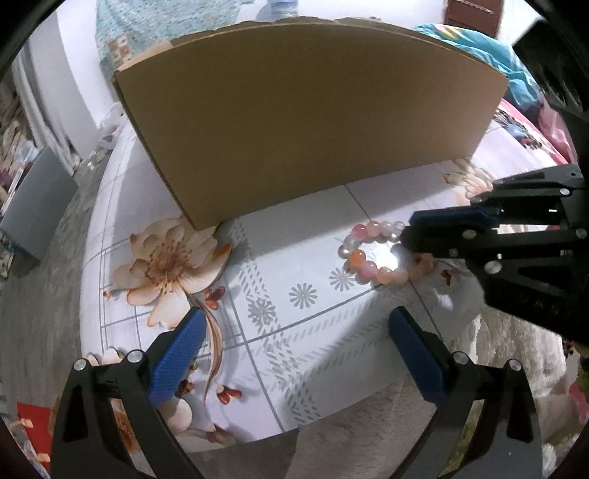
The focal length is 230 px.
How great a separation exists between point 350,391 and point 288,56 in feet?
0.507

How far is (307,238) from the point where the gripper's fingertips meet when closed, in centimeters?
4.2

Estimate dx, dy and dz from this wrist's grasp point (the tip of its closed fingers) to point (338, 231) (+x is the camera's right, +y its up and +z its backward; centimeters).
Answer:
(2.8, 4.5, -1.0)

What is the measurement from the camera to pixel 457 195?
0.157m

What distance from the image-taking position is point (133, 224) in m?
0.146

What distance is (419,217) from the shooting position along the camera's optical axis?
0.118 metres

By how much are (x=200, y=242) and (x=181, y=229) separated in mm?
21

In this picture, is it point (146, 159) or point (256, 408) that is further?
point (146, 159)

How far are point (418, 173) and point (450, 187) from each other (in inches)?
1.29

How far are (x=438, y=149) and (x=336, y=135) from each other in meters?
0.116

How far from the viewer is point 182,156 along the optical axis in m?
0.092

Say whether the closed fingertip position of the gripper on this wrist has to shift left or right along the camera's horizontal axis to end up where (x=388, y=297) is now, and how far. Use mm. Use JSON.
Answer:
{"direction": "right", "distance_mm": 53}

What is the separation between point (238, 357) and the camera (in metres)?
0.104

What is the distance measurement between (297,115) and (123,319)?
156 mm

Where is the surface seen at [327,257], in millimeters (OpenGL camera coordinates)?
(19, -5, -132)

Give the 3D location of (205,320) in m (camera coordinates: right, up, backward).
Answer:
(-0.046, -0.037, -0.108)

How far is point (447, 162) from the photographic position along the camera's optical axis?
0.585 feet

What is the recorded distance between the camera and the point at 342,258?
13.1cm

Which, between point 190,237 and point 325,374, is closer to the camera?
point 325,374

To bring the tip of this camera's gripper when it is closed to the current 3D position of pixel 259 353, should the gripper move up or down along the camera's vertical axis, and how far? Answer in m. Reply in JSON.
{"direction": "down", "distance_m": 0.019}

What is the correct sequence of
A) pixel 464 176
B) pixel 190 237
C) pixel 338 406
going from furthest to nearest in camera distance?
pixel 464 176, pixel 190 237, pixel 338 406

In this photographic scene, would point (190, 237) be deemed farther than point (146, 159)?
No

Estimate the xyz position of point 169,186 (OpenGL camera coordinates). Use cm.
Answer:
(-6.6, 3.3, -10.4)

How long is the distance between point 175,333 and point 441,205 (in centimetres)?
19.4

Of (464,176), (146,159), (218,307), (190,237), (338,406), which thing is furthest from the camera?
(146,159)

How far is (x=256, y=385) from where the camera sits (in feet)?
0.319

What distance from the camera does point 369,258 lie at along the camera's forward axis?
130 mm
